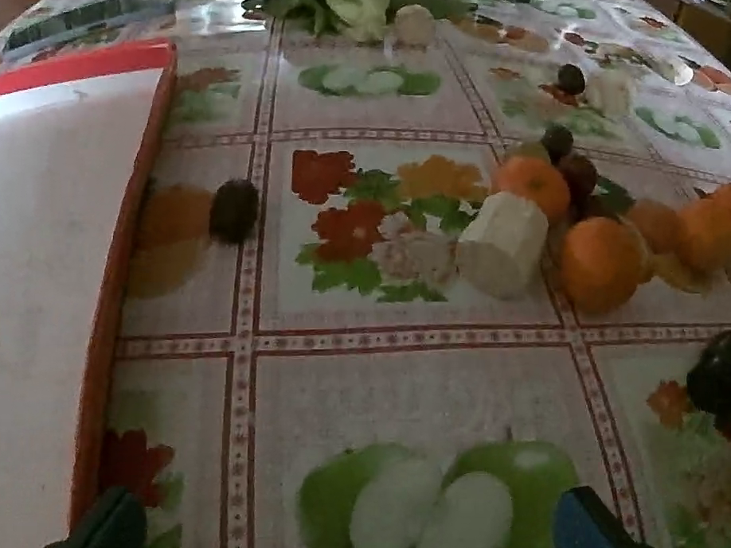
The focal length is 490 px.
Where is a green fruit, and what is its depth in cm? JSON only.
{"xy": [539, 473], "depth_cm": 14.0}
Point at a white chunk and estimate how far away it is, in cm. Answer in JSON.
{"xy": [499, 250], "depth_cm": 15.6}
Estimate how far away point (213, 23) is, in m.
0.318
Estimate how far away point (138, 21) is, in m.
0.328
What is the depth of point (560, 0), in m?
0.423
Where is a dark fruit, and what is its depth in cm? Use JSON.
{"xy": [234, 211], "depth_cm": 17.8}
